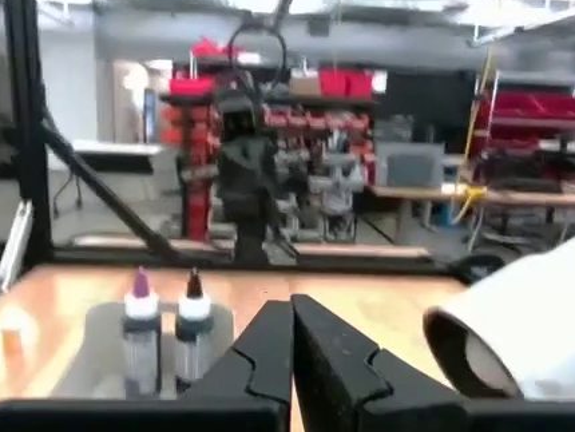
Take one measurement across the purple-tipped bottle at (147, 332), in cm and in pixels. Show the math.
Actual span: about 3.2 cm
Endpoints: (123, 332), (161, 332)
Span in the image = 161 - 123 = 38 px
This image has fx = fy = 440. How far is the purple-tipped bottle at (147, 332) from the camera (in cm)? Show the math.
Distance from the camera = focal length * actual span / span in the image = 440 * 3.2 / 38 = 37.1 cm
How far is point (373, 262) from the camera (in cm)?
77.3
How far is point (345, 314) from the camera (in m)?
0.593
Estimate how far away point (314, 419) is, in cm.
8.2
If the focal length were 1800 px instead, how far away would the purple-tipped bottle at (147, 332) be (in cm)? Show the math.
Distance from the camera = focal length * actual span / span in the image = 1800 * 3.2 / 38 = 151.6 cm
